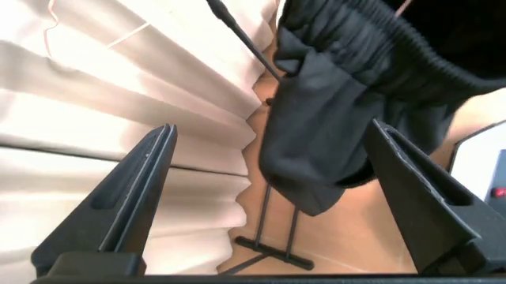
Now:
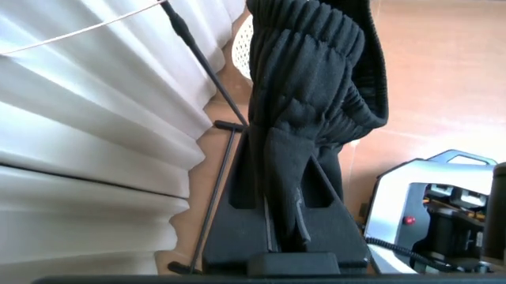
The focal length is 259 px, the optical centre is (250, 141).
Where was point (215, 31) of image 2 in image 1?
[257, 5]
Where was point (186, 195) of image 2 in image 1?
[245, 172]
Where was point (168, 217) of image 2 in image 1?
[234, 195]
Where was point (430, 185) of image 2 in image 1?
out of view
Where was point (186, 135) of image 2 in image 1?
[236, 116]
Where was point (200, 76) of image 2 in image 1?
[248, 59]
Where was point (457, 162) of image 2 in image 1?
out of view
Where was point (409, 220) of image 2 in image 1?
[500, 192]
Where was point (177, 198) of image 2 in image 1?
[237, 176]
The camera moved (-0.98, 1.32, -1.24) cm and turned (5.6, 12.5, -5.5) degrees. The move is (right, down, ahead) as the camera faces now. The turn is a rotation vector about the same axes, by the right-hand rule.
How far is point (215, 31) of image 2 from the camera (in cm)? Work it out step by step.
Same point in image 1: (257, 5)
Lens distortion: small
Corrected for the turn = (257, 5) rotated by (-5.6, -12.5, 5.5) degrees = (212, 33)
Parallax in x = 212 - 215 = -3 px, too small to triangulate
Estimated depth ~ 133.9 cm
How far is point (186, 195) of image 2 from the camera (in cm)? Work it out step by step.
Same point in image 1: (245, 172)
Lens distortion: small
Corrected for the turn = (245, 172) rotated by (-5.6, -12.5, 5.5) degrees = (182, 196)
Parallax in x = 182 - 186 = -4 px, too small to triangulate
Estimated depth ~ 135.3 cm
